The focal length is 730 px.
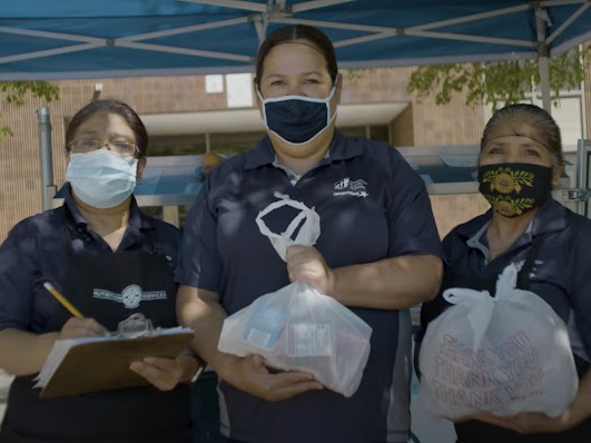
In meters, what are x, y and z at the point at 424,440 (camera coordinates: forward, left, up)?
(3.63, -0.64, -1.09)

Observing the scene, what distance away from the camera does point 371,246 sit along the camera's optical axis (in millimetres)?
2037

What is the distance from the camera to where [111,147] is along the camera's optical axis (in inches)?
97.6

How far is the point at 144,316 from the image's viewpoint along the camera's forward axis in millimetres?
2173

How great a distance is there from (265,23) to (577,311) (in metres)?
3.06

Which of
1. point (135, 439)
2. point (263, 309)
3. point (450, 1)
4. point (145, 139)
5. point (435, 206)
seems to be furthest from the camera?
point (435, 206)

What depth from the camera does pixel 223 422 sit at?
2.17 meters

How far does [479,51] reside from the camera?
560cm

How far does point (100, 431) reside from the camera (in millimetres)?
2198

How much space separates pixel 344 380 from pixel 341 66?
13.6 ft

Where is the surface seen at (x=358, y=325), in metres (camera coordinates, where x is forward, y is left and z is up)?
(1.89, -0.16, -0.27)

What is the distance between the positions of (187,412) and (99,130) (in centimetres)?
99

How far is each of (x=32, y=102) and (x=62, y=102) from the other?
66 centimetres

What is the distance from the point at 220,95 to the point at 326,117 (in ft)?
48.0

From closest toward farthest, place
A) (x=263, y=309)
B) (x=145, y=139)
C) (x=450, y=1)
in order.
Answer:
(x=263, y=309) → (x=145, y=139) → (x=450, y=1)

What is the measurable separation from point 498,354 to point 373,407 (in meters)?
0.37

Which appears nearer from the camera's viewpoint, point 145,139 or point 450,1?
point 145,139

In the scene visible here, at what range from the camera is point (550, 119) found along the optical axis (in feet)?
8.13

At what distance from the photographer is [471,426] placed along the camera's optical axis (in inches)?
89.7

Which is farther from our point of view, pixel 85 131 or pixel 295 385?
pixel 85 131

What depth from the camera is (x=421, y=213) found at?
2.13m

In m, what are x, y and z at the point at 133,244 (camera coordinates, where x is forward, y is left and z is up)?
(2.42, 0.54, -0.08)
